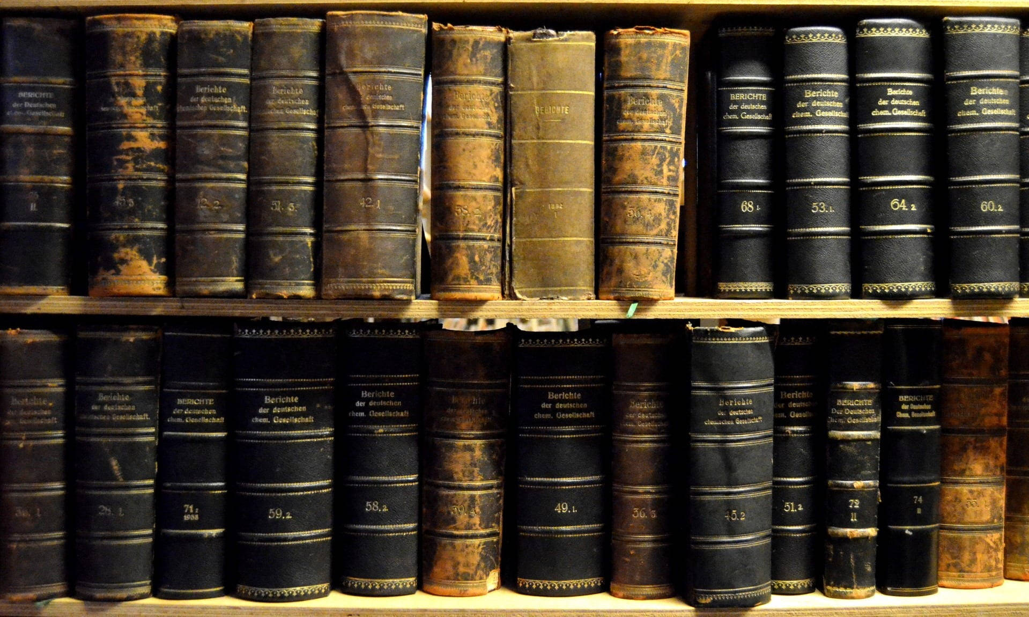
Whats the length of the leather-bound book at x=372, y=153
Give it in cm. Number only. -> 22.5
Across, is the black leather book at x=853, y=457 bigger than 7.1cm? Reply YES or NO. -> NO
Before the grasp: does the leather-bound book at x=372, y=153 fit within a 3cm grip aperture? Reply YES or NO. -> NO
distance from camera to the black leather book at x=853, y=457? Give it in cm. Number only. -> 97.1
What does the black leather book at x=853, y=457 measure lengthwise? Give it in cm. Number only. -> 22.8
